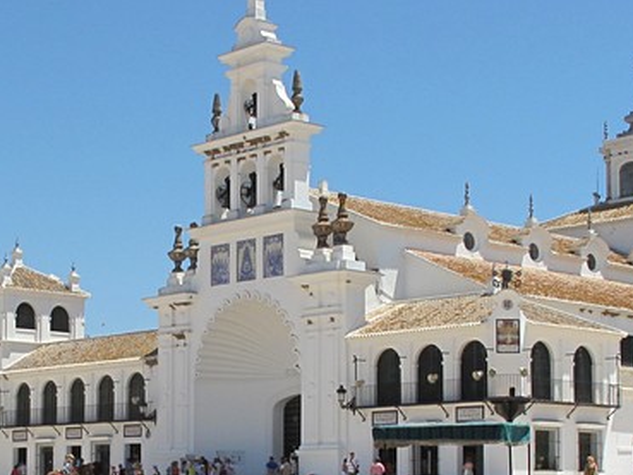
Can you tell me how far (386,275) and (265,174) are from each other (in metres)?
5.74

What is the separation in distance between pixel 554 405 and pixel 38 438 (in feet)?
84.8

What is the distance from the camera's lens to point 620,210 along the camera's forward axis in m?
69.0

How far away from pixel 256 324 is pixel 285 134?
728 cm

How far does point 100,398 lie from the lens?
63.6 meters

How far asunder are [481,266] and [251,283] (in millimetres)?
8073

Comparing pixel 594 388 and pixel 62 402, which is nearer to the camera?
pixel 594 388

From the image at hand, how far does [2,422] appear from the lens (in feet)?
221

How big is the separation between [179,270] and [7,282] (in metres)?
13.5

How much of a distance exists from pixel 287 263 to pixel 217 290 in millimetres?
3825

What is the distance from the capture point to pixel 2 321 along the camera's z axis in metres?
69.0

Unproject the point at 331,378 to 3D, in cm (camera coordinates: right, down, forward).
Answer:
(50, 463, 5225)

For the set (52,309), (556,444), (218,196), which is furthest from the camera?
(52,309)

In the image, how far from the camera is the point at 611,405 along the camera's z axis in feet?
164

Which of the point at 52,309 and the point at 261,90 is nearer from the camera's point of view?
the point at 261,90

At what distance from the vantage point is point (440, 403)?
48984 mm

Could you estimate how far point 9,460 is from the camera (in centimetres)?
6677

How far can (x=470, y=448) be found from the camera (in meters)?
48.2

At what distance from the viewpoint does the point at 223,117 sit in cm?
5843

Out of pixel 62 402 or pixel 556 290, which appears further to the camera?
pixel 62 402

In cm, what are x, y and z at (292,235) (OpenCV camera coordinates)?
(-83, -6, 5462)

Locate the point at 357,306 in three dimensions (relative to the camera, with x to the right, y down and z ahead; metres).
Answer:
(1.37, 2.29, 53.08)

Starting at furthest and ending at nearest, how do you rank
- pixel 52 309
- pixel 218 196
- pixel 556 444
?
1. pixel 52 309
2. pixel 218 196
3. pixel 556 444
